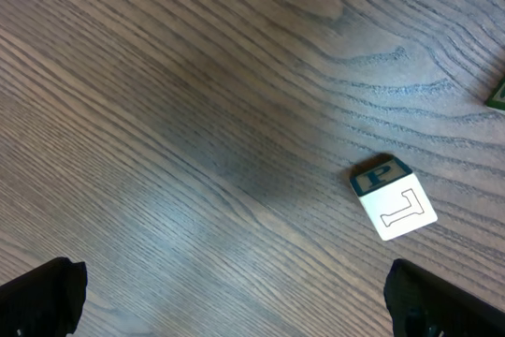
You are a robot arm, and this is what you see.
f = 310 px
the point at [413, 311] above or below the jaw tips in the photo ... below
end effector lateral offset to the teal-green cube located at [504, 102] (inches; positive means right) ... +5
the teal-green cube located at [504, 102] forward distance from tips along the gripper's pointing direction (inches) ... 3
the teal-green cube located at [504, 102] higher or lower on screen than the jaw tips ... higher
